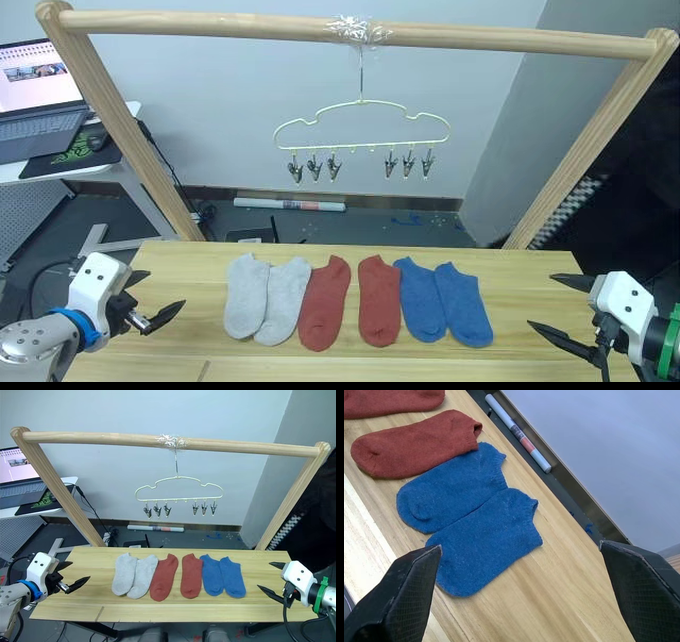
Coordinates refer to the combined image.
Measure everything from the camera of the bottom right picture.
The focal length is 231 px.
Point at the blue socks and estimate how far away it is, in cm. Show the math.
Location: (472, 515)
Edge pixels: (443, 464), (503, 570)
Size in pixels = sqrt((503 - 443)^2 + (570 - 464)^2) = 122 px
Physical size: about 17.6 cm
Distance from the camera = focal length * physical size / size in pixels = 231 * 17.6 / 122 = 33.3 cm
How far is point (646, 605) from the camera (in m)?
0.070
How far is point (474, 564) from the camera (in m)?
0.285
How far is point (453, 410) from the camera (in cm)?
39.3
